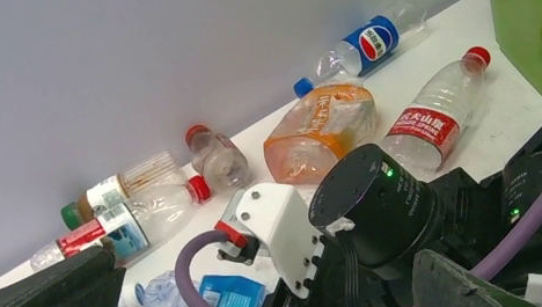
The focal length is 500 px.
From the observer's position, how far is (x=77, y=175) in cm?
69.0

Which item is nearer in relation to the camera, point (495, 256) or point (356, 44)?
point (495, 256)

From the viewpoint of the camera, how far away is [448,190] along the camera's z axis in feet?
0.880

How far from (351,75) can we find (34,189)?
18.52 inches

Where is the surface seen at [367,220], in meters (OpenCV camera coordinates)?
(0.049, 0.034, 0.252)

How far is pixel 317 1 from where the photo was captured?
0.742m

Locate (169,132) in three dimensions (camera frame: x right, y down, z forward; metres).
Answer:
(-0.144, -0.028, 0.725)

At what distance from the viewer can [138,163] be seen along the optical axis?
2.376 feet

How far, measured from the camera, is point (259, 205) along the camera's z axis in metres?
0.334

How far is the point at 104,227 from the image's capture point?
58.9 cm

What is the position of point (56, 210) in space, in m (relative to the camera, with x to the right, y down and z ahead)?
(-0.299, 0.080, 0.698)

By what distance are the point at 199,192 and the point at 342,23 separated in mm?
339

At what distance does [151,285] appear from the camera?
0.546 metres

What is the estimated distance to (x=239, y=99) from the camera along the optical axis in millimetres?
750

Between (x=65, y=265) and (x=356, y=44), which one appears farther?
(x=356, y=44)

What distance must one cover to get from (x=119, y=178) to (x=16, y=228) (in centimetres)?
16.1

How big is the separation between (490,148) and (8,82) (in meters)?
0.565

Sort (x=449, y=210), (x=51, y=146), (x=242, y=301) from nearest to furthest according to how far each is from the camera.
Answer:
(x=449, y=210), (x=242, y=301), (x=51, y=146)

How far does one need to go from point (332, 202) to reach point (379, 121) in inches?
16.36

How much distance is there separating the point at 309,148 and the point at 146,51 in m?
0.257

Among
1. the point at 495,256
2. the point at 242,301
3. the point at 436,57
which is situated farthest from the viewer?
the point at 436,57

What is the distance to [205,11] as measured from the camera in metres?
0.677

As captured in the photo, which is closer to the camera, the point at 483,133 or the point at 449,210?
the point at 449,210
